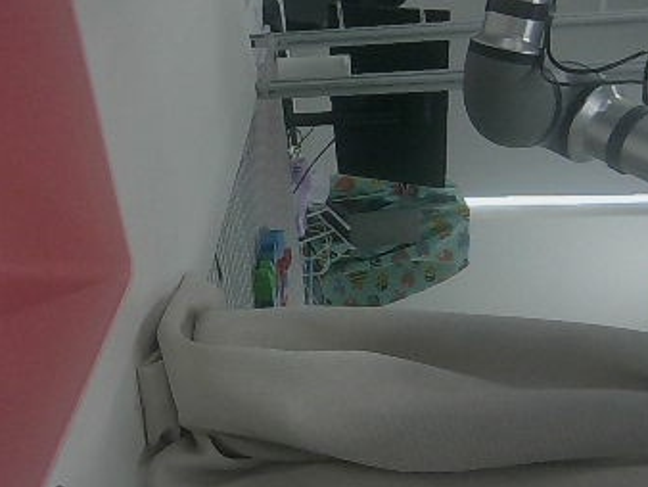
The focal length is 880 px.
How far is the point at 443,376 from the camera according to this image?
0.942 meters

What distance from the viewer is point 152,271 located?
38.33 inches

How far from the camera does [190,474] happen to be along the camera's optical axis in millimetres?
917

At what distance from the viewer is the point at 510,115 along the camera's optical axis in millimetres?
1167

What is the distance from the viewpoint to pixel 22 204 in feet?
1.822

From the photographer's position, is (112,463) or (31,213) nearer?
(31,213)

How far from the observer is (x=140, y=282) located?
36.70 inches

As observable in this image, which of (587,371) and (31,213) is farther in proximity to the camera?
(587,371)

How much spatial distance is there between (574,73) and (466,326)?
39.4 cm

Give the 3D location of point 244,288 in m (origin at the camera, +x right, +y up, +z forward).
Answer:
(-0.138, -0.078, 1.528)

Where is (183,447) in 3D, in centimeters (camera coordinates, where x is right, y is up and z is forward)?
(-14.8, -21.4, 92.9)

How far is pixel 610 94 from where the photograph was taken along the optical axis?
3.864 feet

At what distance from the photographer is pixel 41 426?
0.466m

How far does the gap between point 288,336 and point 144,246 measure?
0.184 metres

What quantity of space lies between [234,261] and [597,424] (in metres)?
0.677

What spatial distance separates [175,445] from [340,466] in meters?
0.173

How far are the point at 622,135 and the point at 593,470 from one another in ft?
1.433

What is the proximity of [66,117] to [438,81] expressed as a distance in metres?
1.200

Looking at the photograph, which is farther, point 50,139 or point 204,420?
point 204,420

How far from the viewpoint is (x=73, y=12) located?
18.92 inches

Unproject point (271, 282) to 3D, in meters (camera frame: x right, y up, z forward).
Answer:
(-0.099, -0.074, 1.654)

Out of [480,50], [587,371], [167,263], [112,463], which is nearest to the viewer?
[112,463]

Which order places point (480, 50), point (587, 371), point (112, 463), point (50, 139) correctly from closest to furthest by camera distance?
point (50, 139)
point (112, 463)
point (587, 371)
point (480, 50)
